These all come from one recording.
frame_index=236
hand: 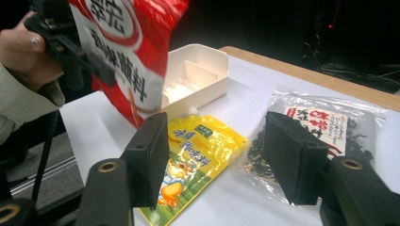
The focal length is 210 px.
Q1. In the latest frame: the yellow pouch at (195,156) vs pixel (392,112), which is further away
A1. pixel (392,112)

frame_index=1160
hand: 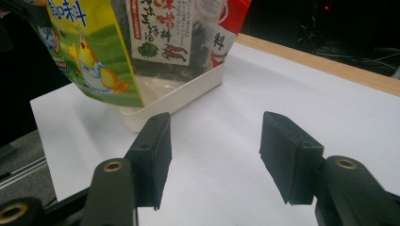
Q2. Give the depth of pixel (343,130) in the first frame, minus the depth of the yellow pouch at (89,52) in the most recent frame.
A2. 11.5 cm

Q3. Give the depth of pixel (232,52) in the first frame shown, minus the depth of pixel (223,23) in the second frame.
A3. 40.2 cm

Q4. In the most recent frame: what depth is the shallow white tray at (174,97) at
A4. 34.2 cm

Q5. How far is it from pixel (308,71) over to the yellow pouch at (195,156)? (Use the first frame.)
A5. 42.3 cm

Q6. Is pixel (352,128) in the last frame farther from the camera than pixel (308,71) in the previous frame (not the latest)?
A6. no

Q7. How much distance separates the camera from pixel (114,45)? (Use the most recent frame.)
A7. 19.2 cm

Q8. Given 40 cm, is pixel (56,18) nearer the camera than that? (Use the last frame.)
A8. yes

